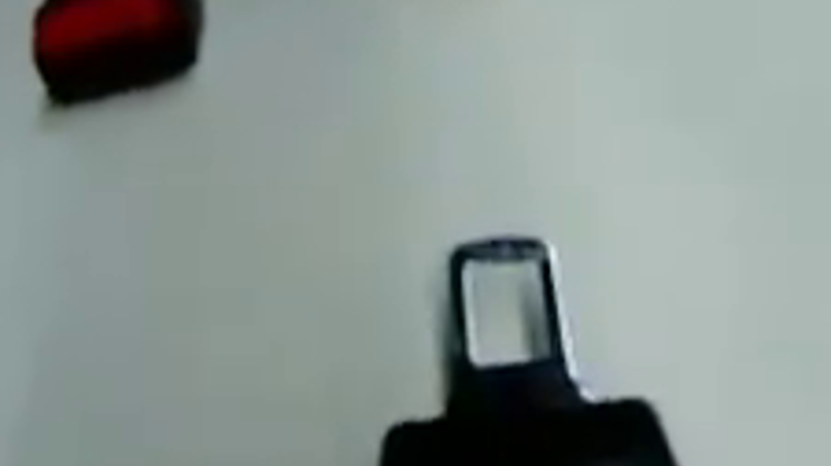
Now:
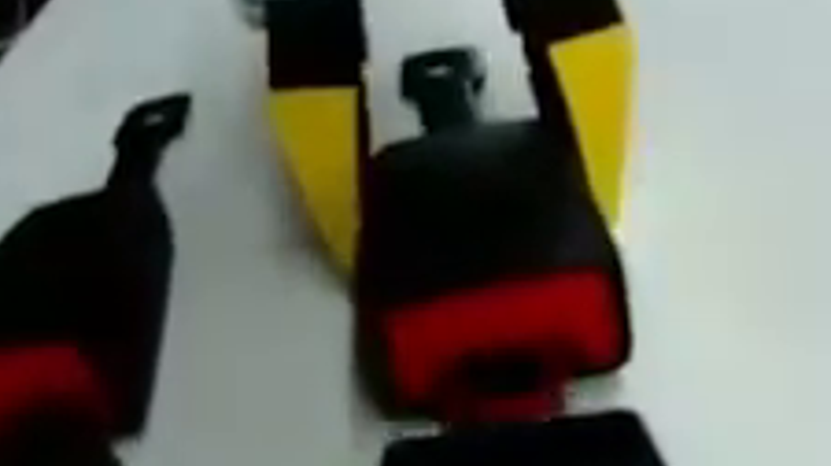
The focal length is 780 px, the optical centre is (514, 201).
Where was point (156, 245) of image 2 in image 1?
out of view
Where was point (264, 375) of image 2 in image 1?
out of view
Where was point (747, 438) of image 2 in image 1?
out of view
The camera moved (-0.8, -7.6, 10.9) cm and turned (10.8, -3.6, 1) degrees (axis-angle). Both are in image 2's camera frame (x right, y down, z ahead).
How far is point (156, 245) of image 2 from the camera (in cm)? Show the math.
Match in image 1: out of view, so can't triangulate
Depth ≈ 18.8 cm
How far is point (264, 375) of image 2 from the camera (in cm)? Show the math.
Match in image 1: out of view, so can't triangulate
Depth ≈ 16.7 cm
